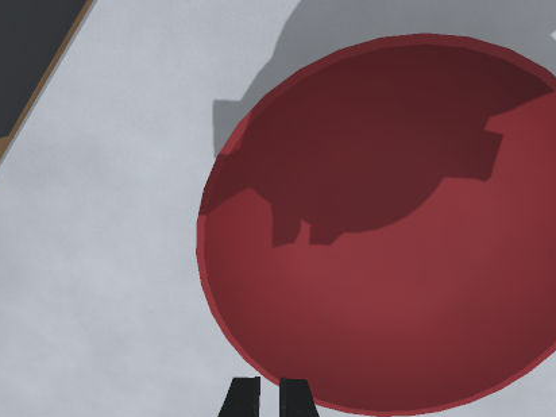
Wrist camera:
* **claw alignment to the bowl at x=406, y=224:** Right by 56 mm, up by 34 mm.
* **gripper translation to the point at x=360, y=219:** Right by 37 mm, up by 36 mm, forward by 65 mm.
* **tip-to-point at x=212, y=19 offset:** Left by 23 mm, up by 111 mm, forward by 70 mm.
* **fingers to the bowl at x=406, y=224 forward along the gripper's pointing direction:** 64 mm.
